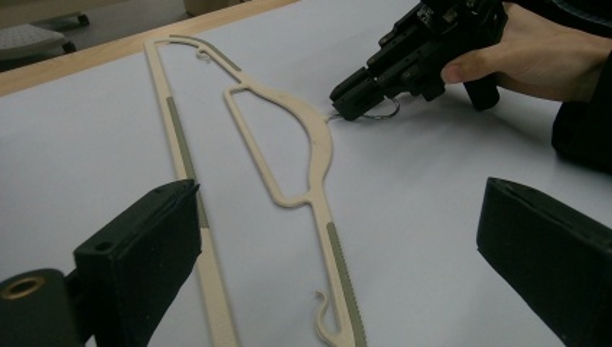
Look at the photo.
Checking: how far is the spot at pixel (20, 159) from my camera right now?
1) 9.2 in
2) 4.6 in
1) 9.2 in

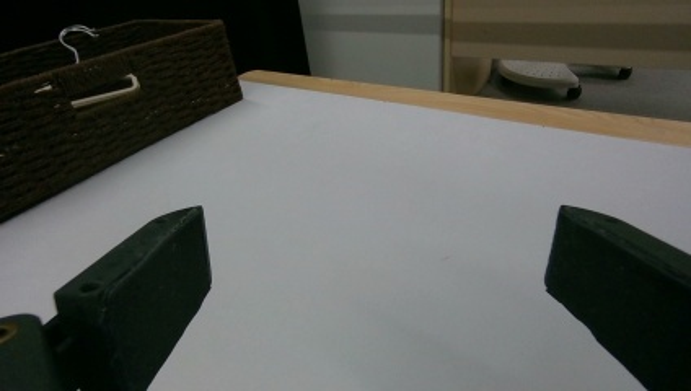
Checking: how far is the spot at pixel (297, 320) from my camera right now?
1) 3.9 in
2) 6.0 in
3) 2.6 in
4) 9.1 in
4) 9.1 in

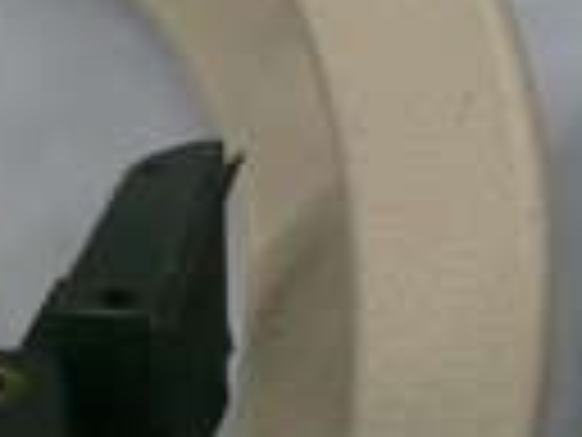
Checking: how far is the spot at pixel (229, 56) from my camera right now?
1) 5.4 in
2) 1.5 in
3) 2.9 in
1) 5.4 in

